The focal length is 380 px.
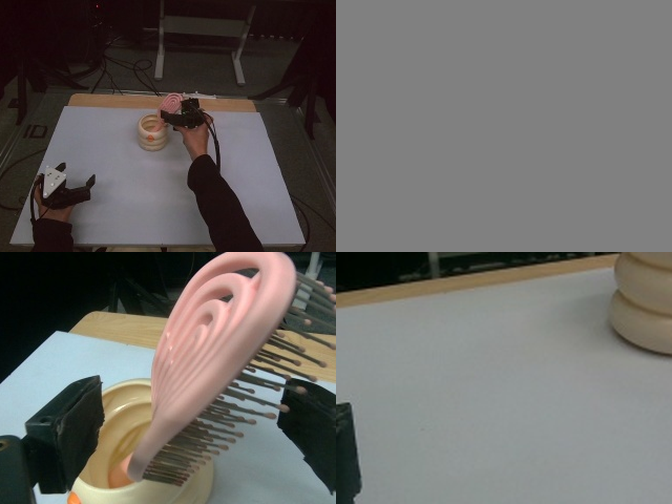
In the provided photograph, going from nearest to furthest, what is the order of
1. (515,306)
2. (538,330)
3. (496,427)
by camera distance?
(496,427)
(538,330)
(515,306)

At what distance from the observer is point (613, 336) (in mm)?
320

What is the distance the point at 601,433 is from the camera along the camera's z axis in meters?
0.224

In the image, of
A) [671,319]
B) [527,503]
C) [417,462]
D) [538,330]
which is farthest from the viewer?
[538,330]

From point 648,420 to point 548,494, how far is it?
0.086 metres

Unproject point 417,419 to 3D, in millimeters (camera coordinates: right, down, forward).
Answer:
(-54, 26, 238)

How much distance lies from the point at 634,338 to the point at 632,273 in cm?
4.9

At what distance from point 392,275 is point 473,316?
1.483m

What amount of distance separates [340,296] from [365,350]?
0.618ft

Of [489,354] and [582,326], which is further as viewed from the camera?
[582,326]

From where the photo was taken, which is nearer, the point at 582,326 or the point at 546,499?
the point at 546,499

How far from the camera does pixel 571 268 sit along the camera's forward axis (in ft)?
1.664

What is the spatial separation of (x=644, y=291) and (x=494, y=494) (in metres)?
0.182

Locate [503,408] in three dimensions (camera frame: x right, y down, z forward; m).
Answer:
(0.000, 0.020, 0.245)

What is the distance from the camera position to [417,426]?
232 mm

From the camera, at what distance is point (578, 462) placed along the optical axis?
205 mm

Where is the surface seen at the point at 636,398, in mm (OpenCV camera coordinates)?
(88, 14, 251)

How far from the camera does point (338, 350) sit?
31.0cm

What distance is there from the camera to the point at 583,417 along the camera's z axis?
23.7 centimetres

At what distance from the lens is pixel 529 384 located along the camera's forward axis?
267 millimetres

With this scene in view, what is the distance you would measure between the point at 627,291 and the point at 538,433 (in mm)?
139

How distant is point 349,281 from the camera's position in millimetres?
1762
